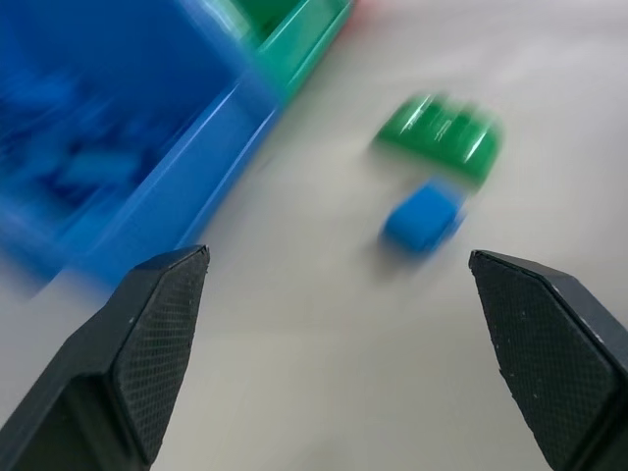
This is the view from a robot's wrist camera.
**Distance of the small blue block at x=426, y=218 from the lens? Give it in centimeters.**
Around 16.7cm.

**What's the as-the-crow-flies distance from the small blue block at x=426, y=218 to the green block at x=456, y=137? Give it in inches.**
Around 2.3in.

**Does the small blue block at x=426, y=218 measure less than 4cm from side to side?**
Yes.

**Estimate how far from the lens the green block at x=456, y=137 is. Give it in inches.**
Around 7.8in.

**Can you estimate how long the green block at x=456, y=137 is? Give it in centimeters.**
Around 5.9cm.

